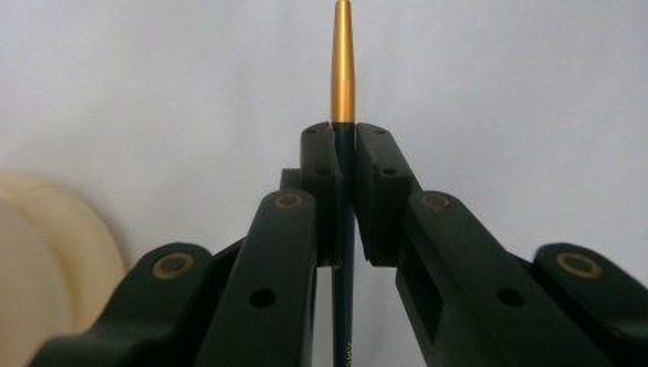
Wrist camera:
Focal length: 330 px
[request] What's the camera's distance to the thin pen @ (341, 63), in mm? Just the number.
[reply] 104
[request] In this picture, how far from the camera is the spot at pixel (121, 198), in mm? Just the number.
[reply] 150
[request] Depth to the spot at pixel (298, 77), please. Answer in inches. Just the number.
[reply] 5.9
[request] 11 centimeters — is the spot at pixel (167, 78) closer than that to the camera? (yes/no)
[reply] no
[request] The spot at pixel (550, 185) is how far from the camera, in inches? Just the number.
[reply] 6.0
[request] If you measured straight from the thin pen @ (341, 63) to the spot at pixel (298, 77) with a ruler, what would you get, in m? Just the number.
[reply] 0.050
